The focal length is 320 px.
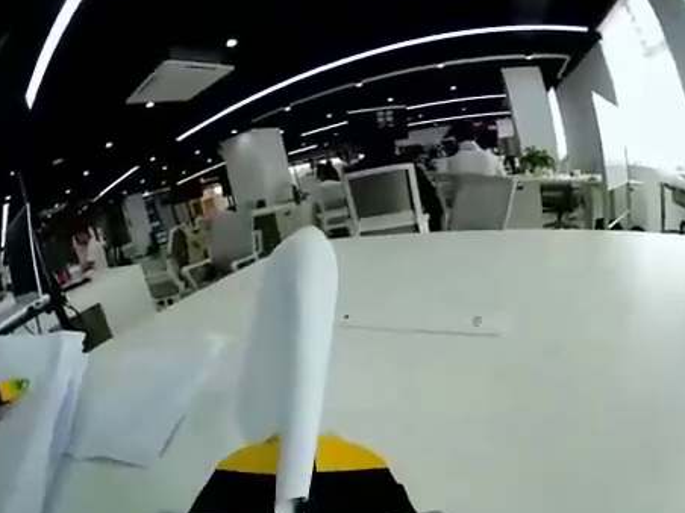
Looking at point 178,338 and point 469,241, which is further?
point 469,241

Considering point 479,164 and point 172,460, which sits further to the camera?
point 479,164

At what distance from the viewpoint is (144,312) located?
1907 millimetres

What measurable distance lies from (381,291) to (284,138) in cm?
704.2

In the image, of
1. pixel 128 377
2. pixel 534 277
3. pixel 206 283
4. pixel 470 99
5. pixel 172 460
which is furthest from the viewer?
pixel 470 99

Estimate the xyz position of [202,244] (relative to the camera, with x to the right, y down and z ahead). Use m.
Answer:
(-1.198, -0.125, 2.566)

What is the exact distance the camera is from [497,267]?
1.914 ft

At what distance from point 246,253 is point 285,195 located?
15.742 feet

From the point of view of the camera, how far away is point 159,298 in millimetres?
2400

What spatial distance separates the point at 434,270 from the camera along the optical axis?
25.03 inches

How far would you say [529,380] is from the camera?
262mm

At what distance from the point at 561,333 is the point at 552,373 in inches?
3.33

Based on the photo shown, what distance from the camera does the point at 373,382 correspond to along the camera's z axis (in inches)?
12.49

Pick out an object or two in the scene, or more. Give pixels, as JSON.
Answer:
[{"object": "sheaf", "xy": [29, 442]}]

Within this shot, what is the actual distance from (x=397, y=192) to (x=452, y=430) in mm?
1740

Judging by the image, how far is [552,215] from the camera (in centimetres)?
332.7

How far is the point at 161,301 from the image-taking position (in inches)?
95.65

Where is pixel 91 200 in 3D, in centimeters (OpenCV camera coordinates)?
(-445.3, -118.8, 442.1)
